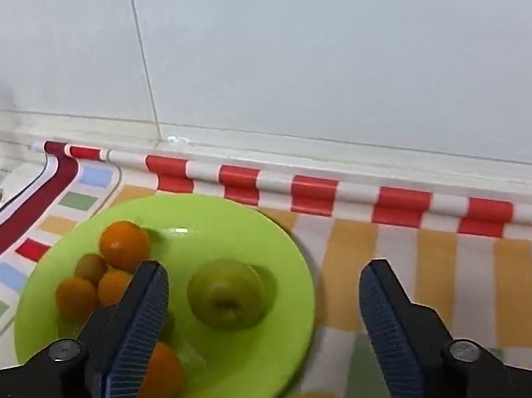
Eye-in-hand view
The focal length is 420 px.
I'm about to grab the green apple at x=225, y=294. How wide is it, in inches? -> 2.0 in
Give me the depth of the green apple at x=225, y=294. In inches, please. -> 9.8 in
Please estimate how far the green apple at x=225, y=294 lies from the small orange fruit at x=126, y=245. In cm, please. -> 9.6 cm
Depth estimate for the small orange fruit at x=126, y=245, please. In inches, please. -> 11.8 in
